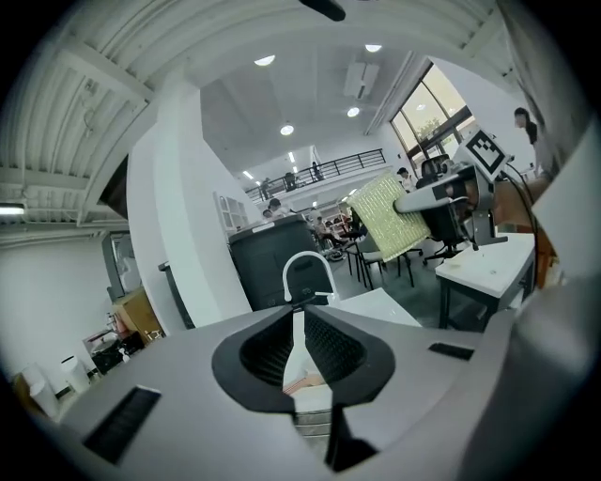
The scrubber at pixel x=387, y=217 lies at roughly 20 centimeters from the camera.
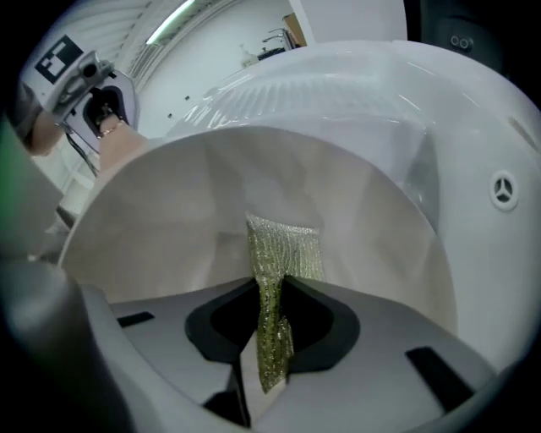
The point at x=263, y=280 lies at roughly 9 centimeters from the camera.
